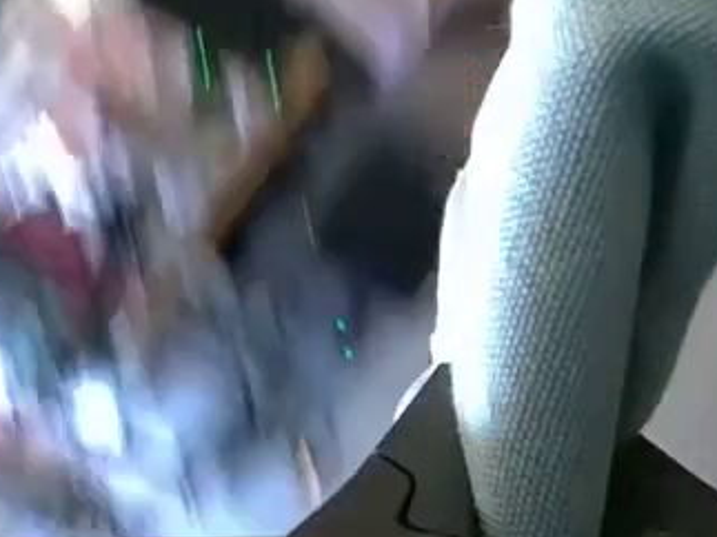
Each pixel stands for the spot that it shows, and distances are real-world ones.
Question: what is distance between the point at (101, 469) and the point at (345, 456)
Answer: 1.43 m

Question: what is distance between the point at (223, 236) and the point at (5, 225)
Answer: 0.92 m

Question: what is distance between the point at (140, 438) and the point at (5, 23)
Answer: 1.91 m

Question: Which of these is closer to the viewer: the point at (101, 469) or the point at (587, 169)?
Answer: the point at (587, 169)

Question: How far away does the point at (140, 438) sit from the point where this was shot?
Answer: 3.52 m

Question: What's the depth to the point at (5, 225)?
Answer: 3.24 m

Question: What is the distance between the camera and the point at (5, 23)?
Answer: 3.12 m

